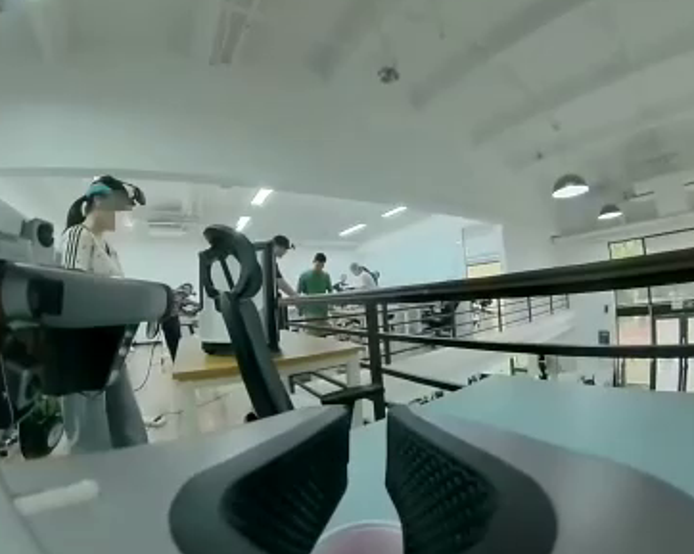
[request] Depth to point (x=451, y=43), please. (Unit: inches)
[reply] 100.7 in
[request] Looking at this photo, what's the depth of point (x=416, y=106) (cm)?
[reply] 370.8 cm
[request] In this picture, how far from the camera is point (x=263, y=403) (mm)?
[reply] 524 mm
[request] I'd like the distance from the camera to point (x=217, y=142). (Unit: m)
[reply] 2.711 m
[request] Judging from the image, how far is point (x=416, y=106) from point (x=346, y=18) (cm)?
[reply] 178.1 cm
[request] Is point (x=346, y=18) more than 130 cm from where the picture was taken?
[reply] Yes
